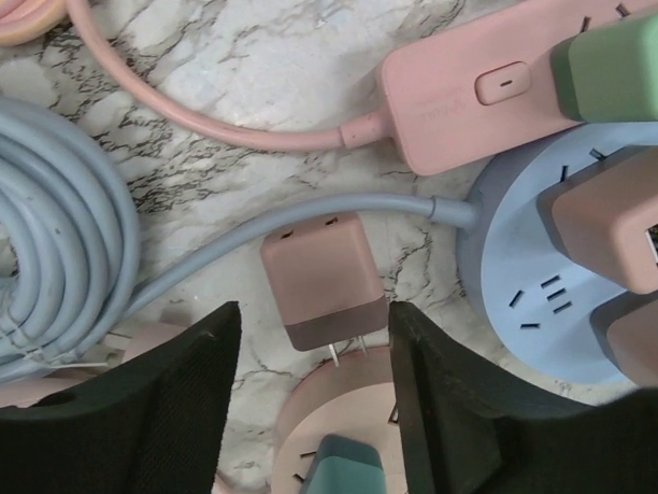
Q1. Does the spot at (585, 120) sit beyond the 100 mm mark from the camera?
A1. yes

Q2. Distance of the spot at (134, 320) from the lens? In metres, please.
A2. The depth is 0.204 m.

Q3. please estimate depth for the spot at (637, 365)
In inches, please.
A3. The camera is 6.0 in from the spot at (637, 365).

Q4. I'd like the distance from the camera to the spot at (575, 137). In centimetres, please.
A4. The depth is 15.8 cm.

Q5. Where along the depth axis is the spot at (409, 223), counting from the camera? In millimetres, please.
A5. Roughly 196 mm.

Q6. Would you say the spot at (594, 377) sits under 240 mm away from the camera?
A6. yes

